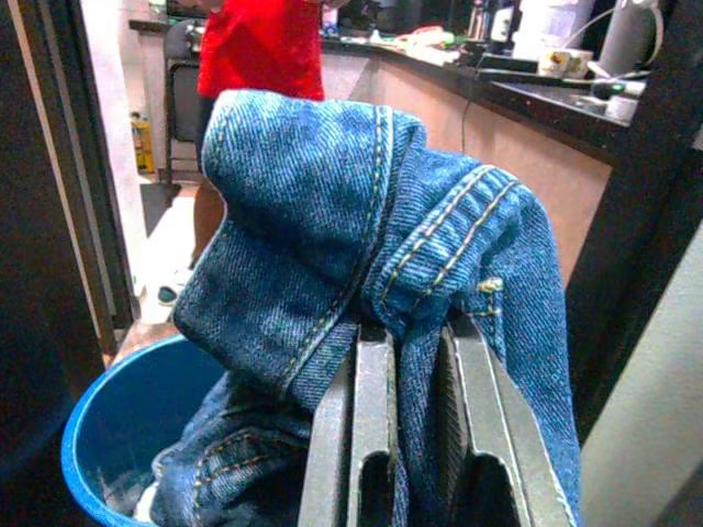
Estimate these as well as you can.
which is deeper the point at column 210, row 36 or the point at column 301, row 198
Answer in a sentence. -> Between the point at column 210, row 36 and the point at column 301, row 198, the object deeper in the scene is the point at column 210, row 36.
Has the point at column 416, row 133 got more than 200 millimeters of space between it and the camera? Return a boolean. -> false
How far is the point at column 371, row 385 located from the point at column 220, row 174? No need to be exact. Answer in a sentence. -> distance from the point at column 371, row 385 to the point at column 220, row 174 is roughly 54 millimeters
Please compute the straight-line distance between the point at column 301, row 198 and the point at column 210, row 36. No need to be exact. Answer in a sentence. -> The real-world distance between the point at column 301, row 198 and the point at column 210, row 36 is approximately 1337 millimeters.
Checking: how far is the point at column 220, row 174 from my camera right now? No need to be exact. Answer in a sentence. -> The distance between the camera and the point at column 220, row 174 comes out to 95 millimeters.
